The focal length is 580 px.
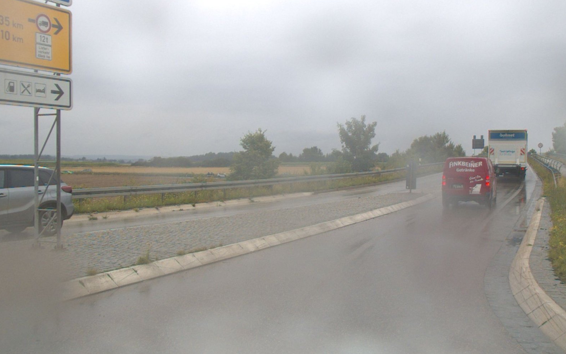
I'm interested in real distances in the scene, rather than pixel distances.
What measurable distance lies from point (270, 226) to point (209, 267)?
4302 millimetres

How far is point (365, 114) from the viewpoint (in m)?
50.2

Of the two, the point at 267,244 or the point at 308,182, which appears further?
the point at 308,182

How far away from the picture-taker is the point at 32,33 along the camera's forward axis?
8.84 meters

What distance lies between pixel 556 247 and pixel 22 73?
919cm

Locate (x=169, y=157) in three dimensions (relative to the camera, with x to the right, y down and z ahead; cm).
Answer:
(-188, -30, 970)

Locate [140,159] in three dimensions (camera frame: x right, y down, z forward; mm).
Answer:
(-2357, -277, 9618)

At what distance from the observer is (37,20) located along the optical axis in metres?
8.95

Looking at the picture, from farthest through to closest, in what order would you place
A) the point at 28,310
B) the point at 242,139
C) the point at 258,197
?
the point at 242,139 → the point at 258,197 → the point at 28,310

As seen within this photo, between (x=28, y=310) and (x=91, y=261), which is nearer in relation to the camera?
(x=28, y=310)

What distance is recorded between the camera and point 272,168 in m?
37.2

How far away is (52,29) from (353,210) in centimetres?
1133

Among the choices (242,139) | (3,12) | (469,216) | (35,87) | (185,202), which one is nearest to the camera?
(3,12)

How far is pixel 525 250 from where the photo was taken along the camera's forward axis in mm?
10976

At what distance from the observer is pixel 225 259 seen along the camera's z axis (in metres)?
10.1

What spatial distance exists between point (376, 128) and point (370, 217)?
33381mm

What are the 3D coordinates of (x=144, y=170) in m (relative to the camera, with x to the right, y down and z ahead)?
(-2.33, -0.12, 9.81)

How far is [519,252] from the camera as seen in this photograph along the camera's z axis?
11.3 meters

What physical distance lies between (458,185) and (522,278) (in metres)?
14.0

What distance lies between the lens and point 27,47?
8.84 meters

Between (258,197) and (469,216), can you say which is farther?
(258,197)

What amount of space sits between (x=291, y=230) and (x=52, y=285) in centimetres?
696

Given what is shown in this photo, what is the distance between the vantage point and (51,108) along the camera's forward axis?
30.1 ft
